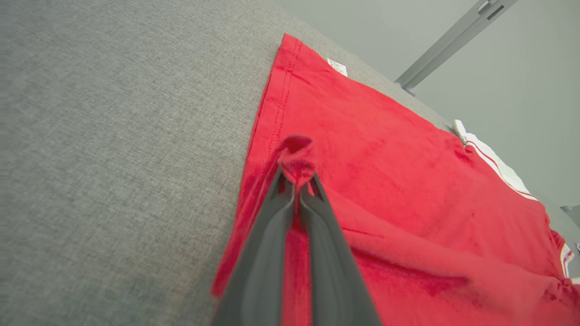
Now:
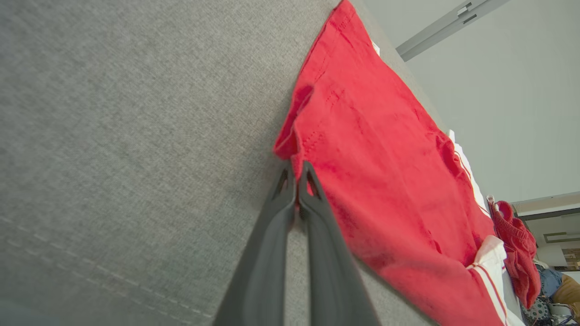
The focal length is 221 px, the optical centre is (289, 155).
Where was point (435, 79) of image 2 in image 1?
[468, 87]
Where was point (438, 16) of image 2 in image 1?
[453, 21]
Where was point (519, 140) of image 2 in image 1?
out of view
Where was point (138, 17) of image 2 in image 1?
out of view
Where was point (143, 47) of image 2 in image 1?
out of view
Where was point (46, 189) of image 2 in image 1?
out of view
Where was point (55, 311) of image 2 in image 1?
out of view
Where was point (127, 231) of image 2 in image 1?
out of view
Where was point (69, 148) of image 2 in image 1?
out of view
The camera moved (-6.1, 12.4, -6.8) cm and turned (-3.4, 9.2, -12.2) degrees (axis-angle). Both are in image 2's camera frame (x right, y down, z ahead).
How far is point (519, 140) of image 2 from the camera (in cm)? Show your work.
Same point in image 1: out of view, so can't triangulate
Depth by eye: about 76.3 cm
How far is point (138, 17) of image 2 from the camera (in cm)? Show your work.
Same point in image 1: out of view, so can't triangulate
Depth by eye: about 10.3 cm
